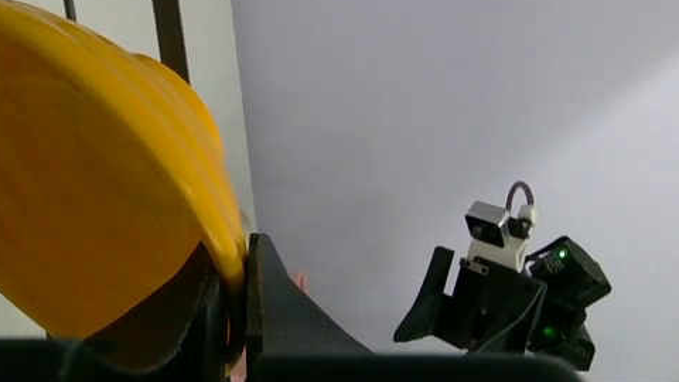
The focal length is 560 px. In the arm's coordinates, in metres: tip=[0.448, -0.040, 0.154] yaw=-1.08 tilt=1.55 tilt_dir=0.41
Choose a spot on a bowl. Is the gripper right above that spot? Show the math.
Bowl: at (40, 157)
Going straight down, the gripper lands at: (113, 251)
Error right in the image: about -0.021 m
Error up in the image: about 0.019 m
Image right, in the arm's axes = (cos(yaw), sin(yaw)) = (cos(-1.08), sin(-1.08)) = (0.471, -0.882)
Image up, in the arm's axes = (-sin(yaw), cos(yaw)) = (0.882, 0.471)
Move = error right * image right + error up * image up = -0.021 * (0.471, -0.882) + 0.019 * (0.882, 0.471) = (0.007, 0.027) m
New position = tip + move = (0.448, -0.040) + (0.007, 0.027) = (0.455, -0.013) m
Distance to move = sqrt(0.007^2 + 0.027^2) = 0.028 m
Lined up (within 0.02 m)? 0.028 >= 0.02, so no
